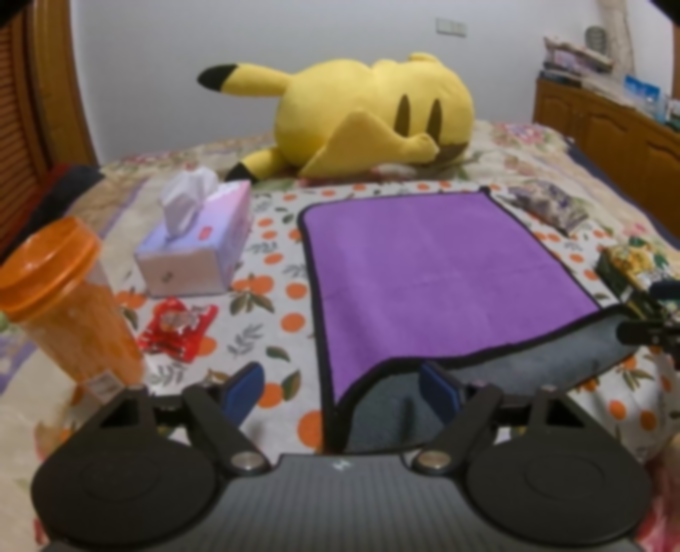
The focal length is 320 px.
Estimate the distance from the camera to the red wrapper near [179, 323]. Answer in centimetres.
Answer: 24.4 cm from the camera.
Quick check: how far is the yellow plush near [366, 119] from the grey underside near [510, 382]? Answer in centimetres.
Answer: It's about 39.6 cm.
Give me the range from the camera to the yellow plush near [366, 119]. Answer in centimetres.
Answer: The camera is 41.2 cm from the yellow plush near [366, 119].
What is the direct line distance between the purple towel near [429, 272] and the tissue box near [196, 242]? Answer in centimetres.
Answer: They're about 22.3 cm apart.
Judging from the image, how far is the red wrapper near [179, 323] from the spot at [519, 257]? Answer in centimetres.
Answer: That's roughly 35.6 cm.
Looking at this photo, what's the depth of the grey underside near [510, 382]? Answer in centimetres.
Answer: Close to 19.1 cm.
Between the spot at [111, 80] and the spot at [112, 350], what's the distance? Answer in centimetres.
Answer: About 178.1 cm.
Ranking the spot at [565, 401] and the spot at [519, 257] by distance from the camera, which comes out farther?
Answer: The spot at [519, 257], I'd say.
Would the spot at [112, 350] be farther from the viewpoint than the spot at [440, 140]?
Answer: No
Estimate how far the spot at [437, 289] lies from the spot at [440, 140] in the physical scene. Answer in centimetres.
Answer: My estimate is 37.2 cm.
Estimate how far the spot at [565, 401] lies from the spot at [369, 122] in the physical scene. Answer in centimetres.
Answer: I'd say 44.6 cm.
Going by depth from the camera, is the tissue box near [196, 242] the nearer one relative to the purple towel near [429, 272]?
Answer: Yes
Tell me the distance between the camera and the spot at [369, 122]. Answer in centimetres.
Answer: Around 41.7 cm.
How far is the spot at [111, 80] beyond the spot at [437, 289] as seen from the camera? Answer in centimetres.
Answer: About 73.1 cm further away.
